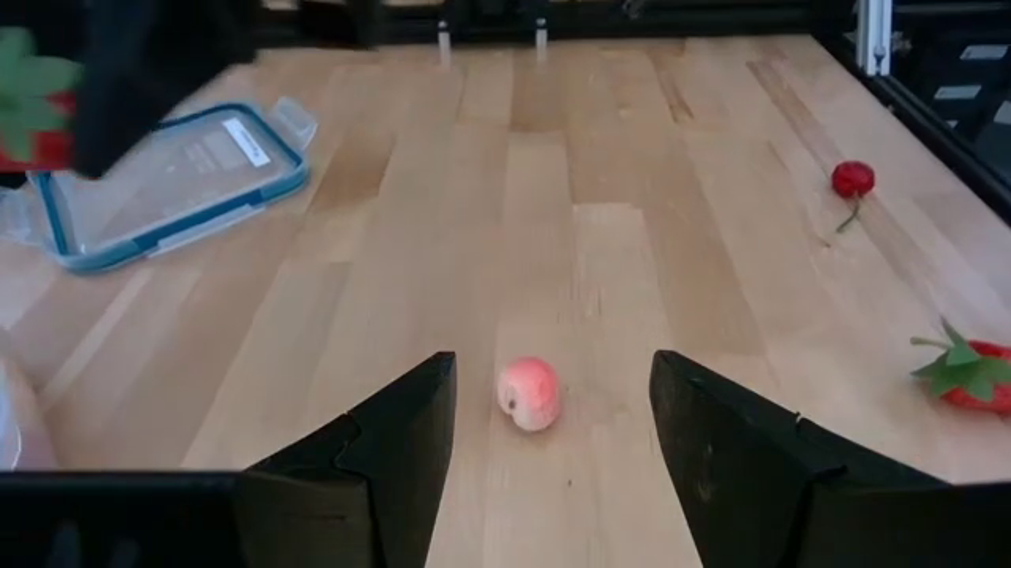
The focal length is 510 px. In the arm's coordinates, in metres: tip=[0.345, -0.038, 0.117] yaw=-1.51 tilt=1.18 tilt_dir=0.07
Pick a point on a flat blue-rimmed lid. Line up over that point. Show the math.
Flat blue-rimmed lid: at (174, 182)
Spot straight below the gripper: below the picture
Gap right in the picture ≈ -0.268 m
Gap up in the picture ≈ 0.270 m
Picture right, in the arm's axes = (cos(yaw), sin(yaw)) = (cos(-1.51), sin(-1.51)) = (0.061, -0.998)
Picture up, in the arm's axes = (-sin(yaw), cos(yaw)) = (0.998, 0.061)
Move = gap right · picture right + gap up · picture up = -0.268 · (0.061, -0.998) + 0.270 · (0.998, 0.061) = (0.253, 0.284) m
Goal = tip + move = (0.345, -0.038) + (0.253, 0.284) = (0.598, 0.246) m
Distance to move = √(0.253² + 0.284²) = 0.380 m
Lined up already (within 0.02 m)? 0.380 ≥ 0.02, so no
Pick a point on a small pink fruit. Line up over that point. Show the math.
Small pink fruit: at (531, 392)
Spot straight below the gripper: below the picture
Gap right in the picture ≈ -0.003 m
Gap up in the picture ≈ 0.068 m
Picture right, in the arm's axes = (cos(yaw), sin(yaw)) = (cos(-1.51), sin(-1.51)) = (0.061, -0.998)
Picture up, in the arm's axes = (-sin(yaw), cos(yaw)) = (0.998, 0.061)
Move = gap right · picture right + gap up · picture up = -0.003 · (0.061, -0.998) + 0.068 · (0.998, 0.061) = (0.068, 0.007) m
Goal = tip + move = (0.345, -0.038) + (0.068, 0.007) = (0.413, -0.031) m
Distance to move = √(0.068² + 0.007²) = 0.068 m
Lined up already (within 0.02 m)? 0.068 ≥ 0.02, so no
